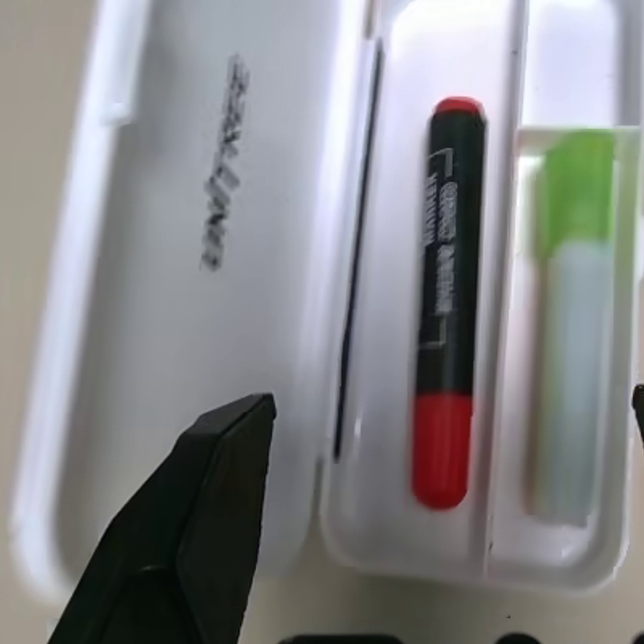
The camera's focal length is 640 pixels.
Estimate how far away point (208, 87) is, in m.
0.145
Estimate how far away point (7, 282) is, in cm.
21.2
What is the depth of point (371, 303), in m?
0.198
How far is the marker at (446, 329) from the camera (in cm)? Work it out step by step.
Actual span ≈ 12.5 cm
Edge pixels: (438, 509), (457, 97)
Span in the image = √((457 − 438)² + (509 − 97)²) = 412 px
Depth = focal length × actual span / span in the image = 640 × 12.5 / 412 = 19.4 cm
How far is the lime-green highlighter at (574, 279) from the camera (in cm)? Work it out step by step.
Actual span ≈ 11.3 cm
Edge pixels: (571, 524), (576, 131)
Span in the image = √((576 − 571)² + (524 − 131)²) = 393 px
Depth = focal length × actual span / span in the image = 640 × 11.3 / 393 = 18.4 cm
